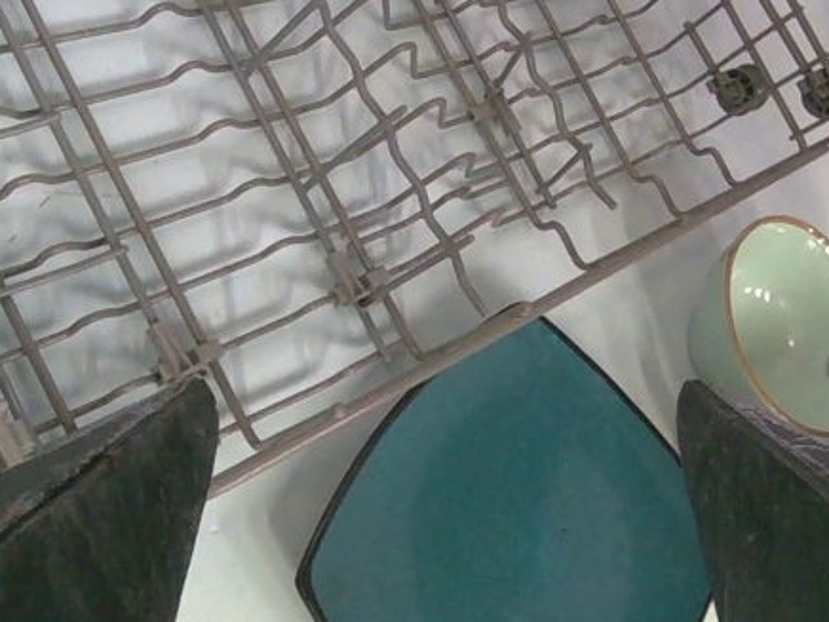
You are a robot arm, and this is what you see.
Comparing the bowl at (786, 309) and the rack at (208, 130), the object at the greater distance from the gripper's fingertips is the bowl.
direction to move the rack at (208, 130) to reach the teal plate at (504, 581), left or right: right
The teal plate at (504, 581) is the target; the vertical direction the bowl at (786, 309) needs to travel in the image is down.
